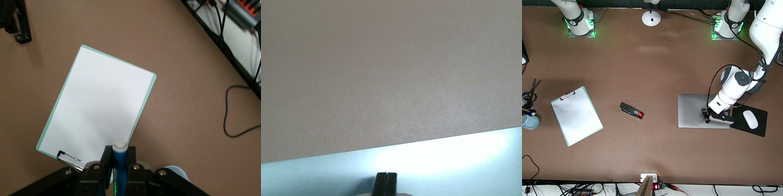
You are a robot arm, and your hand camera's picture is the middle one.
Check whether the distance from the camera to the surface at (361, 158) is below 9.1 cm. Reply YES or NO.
NO.
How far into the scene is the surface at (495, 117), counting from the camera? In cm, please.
About 22.1 cm.
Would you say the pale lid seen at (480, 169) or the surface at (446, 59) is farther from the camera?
The surface at (446, 59).
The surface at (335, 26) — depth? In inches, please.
About 9.1 in.
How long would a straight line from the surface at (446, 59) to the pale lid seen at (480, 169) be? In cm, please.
About 12.0 cm.
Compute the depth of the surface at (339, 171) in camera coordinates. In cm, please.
About 18.7 cm.
